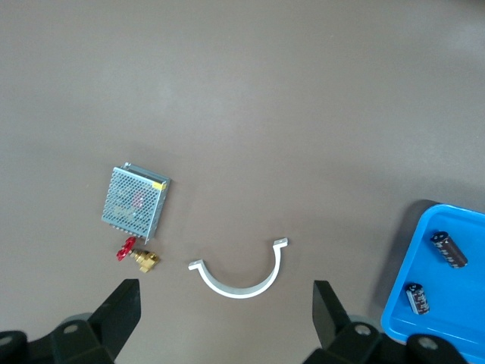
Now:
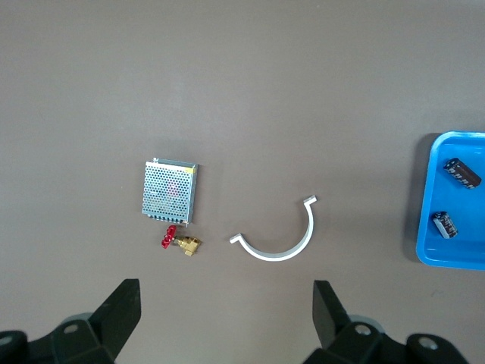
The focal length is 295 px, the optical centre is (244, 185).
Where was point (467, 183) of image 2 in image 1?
[452, 261]
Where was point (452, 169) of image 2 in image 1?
[439, 244]
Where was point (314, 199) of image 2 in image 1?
[285, 242]
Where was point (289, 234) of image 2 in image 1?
[252, 272]
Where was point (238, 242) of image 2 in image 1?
[196, 270]
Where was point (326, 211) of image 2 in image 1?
[296, 258]
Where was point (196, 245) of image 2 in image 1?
[153, 263]
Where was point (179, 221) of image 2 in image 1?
[140, 235]
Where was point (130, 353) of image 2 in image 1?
hidden
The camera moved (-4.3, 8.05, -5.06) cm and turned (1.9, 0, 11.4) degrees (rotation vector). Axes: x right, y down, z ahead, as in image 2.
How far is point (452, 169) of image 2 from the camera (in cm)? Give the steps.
Match in image 1: (439, 244)
Lens distortion: small
Without the rotation = (439, 244) rotated by (-1.9, 0, -11.4) degrees = (449, 214)
Shift in y = 214 - 169 = 45 px
Pixels from centre = 214 - 185 = 29 px
Depth = (focal length × move down - pixels from centre × move ahead) / shift = (295 × 8.05 - 29 × (-5.06)) / 45 = (2374.75 - (-146.74)) / 45 = 2521.49 / 45 = 56.0 cm
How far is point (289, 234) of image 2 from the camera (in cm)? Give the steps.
Match in image 1: (252, 272)
Lens distortion: small
Without the rotation = (252, 272) rotated by (-1.9, 0, -11.4) degrees = (270, 279)
Shift in y = 279 - 234 = 45 px
Pixels from centre = 279 - 185 = 94 px
Depth = (focal length × move down - pixels from centre × move ahead) / shift = (295 × 8.05 - 94 × (-5.06)) / 45 = (2374.75 - (-475.64)) / 45 = 2850.39 / 45 = 63.3 cm
